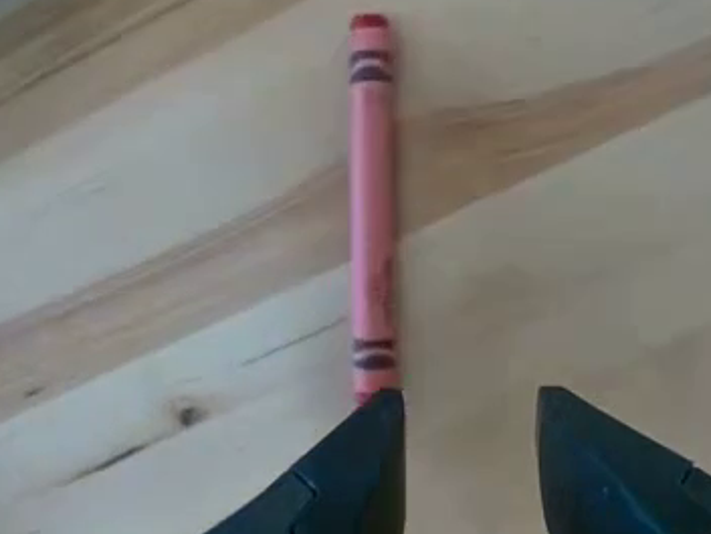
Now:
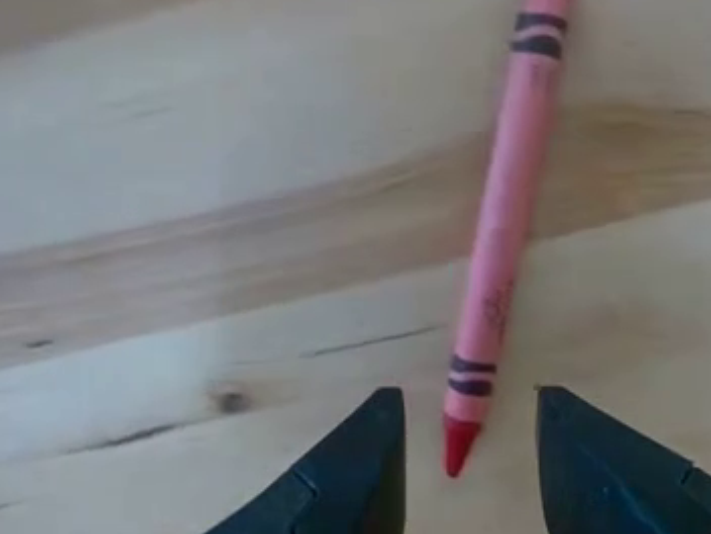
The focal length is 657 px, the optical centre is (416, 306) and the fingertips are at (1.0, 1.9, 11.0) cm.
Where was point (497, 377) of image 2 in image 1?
[394, 351]
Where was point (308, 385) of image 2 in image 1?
[247, 390]
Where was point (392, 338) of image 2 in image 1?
[307, 336]
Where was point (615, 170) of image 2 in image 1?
[460, 162]
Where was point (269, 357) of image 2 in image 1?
[212, 371]
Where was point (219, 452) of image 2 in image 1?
[184, 461]
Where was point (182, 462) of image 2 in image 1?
[157, 475]
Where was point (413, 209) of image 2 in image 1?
[303, 226]
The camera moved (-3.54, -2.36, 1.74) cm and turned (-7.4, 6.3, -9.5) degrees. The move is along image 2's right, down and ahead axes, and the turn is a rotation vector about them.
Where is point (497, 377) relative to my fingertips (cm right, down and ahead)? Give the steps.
Match in image 1: (394, 351)
Lens distortion: small
Without the rotation = (394, 351) rotated by (7.4, -6.3, 9.5) degrees = (321, 256)
Shift in x = 321 − 497 = -176 px
Pixels from centre = 321 − 416 = -95 px
Depth = (focal length × move right − pixels from centre × move ahead) / shift = (657 × (-3.54) − (-95) × 1.74) / (-176) = (-2325.78 − (-165.3)) / (-176) = -2160.48 / (-176) = 12.3 cm
Right of the camera = (x − centre x) × depth / focal length = (497 − 416) × 12.3 / 657 = 1.5 cm
Down from the camera = (y − centre y) × depth / focal length = (377 − 306) × 12.3 / 657 = 1.3 cm
From the fingertips = (right, down, depth) − fingertips = (1.5, 1.3, 12.3) − (1.0, 1.9, 11.0) = (0.5, -0.6, 1.3) cm
If I closed now, would that point be between the fingertips? maybe
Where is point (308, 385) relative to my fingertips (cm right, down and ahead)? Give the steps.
Match in image 1: (247, 390)
Lens distortion: small
Without the rotation = (247, 390) rotated by (7.4, -6.3, 9.5) degrees = (164, 271)
Shift in x = 164 − 308 = -144 px
Pixels from centre = 164 − 416 = -252 px
Depth = (focal length × move right − pixels from centre × move ahead) / shift = (657 × (-3.54) − (-252) × 1.74) / (-144) = (-2325.78 − (-438.48)) / (-144) = -1887.3 / (-144) = 13.1 cm
Right of the camera = (x − centre x) × depth / focal length = (308 − 416) × 13.1 / 657 = -2.2 cm
Down from the camera = (y − centre y) × depth / focal length = (385 − 306) × 13.1 / 657 = 1.6 cm
From the fingertips = (right, down, depth) − fingertips = (-2.2, 1.6, 13.1) − (1.0, 1.9, 11.0) = (-3.2, -0.3, 2.1) cm
If I closed now, would that point be between the fingertips? no
